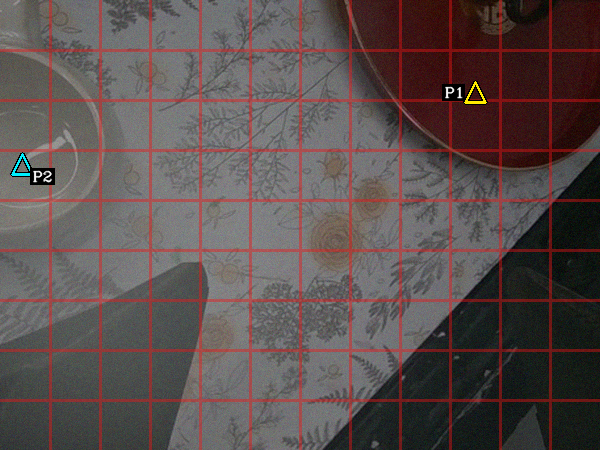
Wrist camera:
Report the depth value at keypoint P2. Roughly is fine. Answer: 28 cm
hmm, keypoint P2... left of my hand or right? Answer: left
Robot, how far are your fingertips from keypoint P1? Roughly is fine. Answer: 31 cm
